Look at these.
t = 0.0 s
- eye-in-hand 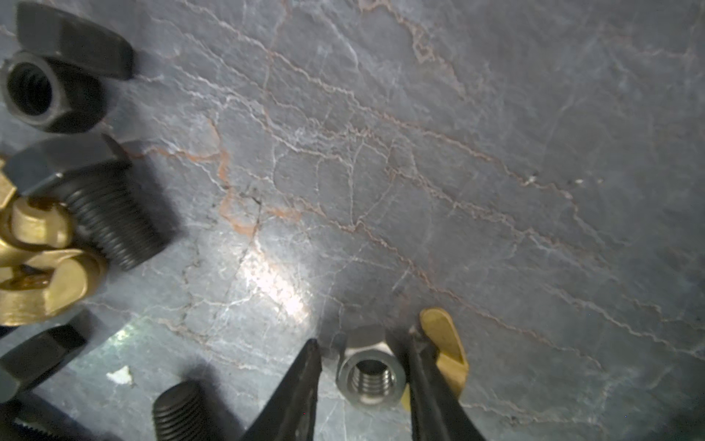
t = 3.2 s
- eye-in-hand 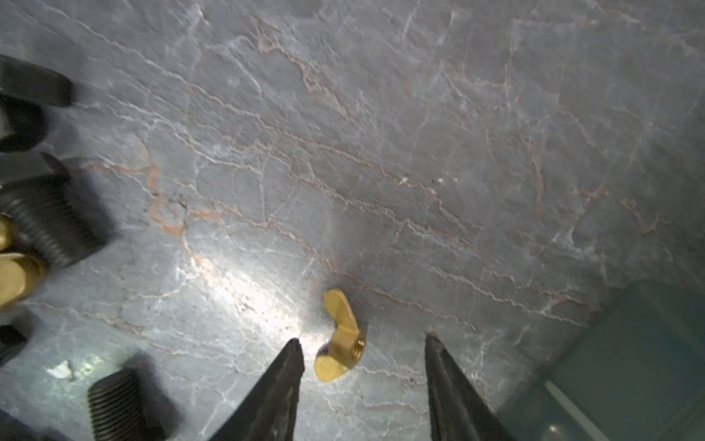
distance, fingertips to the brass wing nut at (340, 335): 1.7 centimeters
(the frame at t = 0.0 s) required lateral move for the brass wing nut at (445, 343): right
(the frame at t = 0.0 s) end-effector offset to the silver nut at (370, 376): 0.0 centimeters right, 0.6 centimeters down, 0.2 centimeters back
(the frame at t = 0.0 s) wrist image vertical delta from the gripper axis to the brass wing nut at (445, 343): 0.8 centimeters up
